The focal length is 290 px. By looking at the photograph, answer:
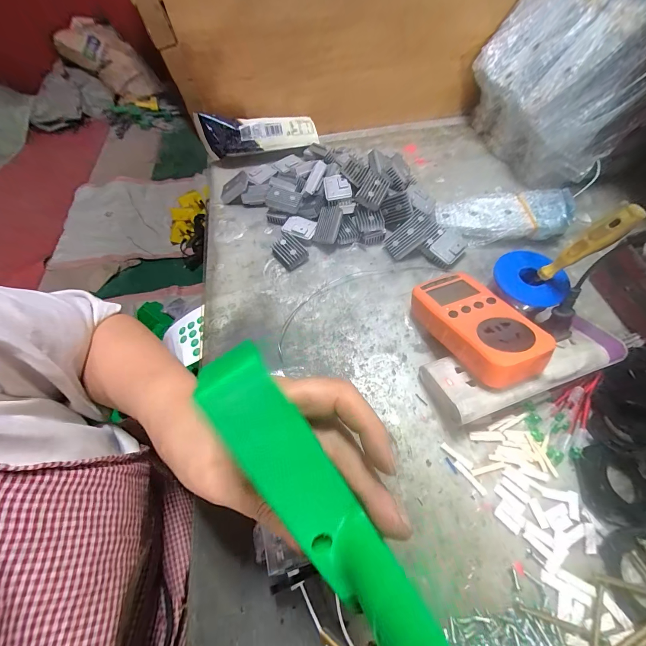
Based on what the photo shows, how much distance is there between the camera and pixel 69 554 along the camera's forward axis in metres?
0.18

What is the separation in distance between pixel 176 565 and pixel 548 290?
1.458 feet

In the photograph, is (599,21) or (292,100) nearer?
(599,21)

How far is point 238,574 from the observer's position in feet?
0.74

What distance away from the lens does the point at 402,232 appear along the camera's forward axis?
14.53 inches

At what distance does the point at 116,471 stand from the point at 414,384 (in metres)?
0.26

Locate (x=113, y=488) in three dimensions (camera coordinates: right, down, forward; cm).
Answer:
(-14.9, 11.8, 20.9)

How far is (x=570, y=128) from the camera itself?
0.36 metres

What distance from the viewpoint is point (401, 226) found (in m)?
0.37

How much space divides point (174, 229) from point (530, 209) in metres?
1.47

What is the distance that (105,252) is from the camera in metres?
1.61

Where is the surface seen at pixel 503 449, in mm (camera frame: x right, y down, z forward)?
(160, 113, 260)

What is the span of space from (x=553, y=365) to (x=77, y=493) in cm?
37.5

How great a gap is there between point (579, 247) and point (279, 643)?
1.233 ft

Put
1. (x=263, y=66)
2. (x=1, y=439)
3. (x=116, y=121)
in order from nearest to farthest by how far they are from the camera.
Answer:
(x=1, y=439)
(x=263, y=66)
(x=116, y=121)

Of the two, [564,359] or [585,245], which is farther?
[564,359]

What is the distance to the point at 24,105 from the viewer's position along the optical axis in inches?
61.28

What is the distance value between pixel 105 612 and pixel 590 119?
65.7 cm

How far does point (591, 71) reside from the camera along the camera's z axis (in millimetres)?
334

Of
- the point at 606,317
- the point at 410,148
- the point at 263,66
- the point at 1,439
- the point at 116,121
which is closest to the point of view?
the point at 1,439

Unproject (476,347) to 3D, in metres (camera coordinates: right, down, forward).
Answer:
(0.127, 0.021, 0.243)

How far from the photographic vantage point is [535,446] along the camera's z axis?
260mm

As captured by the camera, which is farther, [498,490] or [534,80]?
[534,80]
